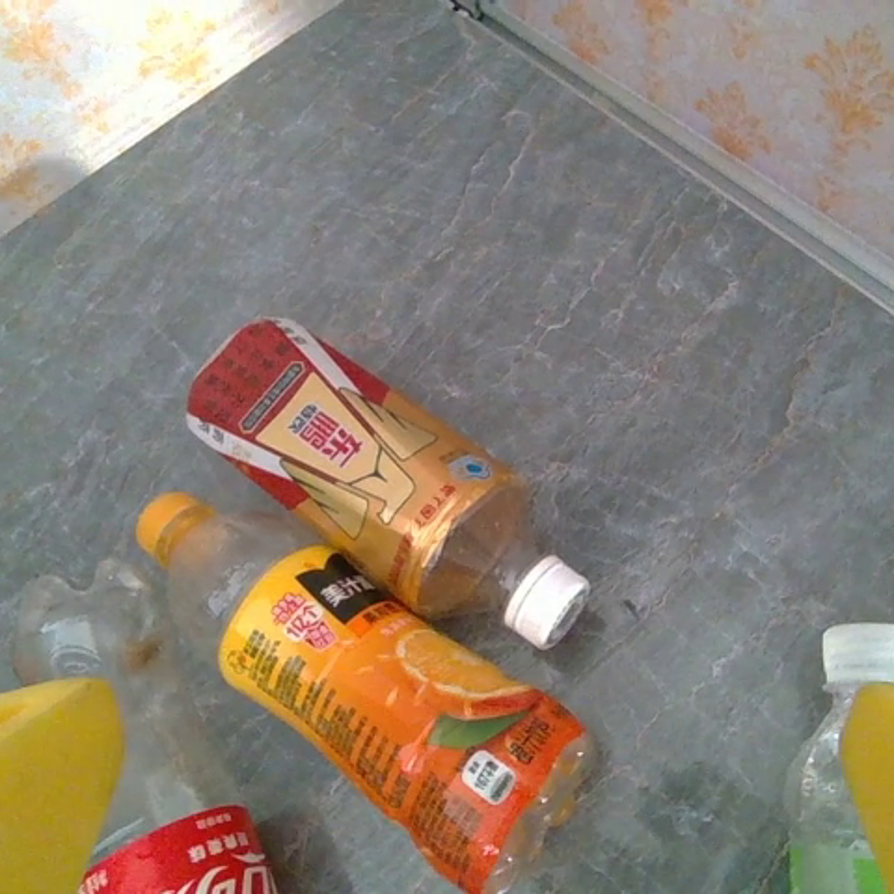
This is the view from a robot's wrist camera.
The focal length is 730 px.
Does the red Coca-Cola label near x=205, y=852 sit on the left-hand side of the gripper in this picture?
Yes.
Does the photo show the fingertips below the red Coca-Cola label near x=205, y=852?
No.
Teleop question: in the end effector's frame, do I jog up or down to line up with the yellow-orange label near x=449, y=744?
Down.
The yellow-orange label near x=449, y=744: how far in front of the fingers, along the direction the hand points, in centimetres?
8.9 cm.
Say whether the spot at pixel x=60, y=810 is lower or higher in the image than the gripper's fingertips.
Lower.
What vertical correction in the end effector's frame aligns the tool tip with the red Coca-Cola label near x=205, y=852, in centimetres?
Down 15.4 cm.
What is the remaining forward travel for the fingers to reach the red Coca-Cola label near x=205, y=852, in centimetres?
8.6 cm.
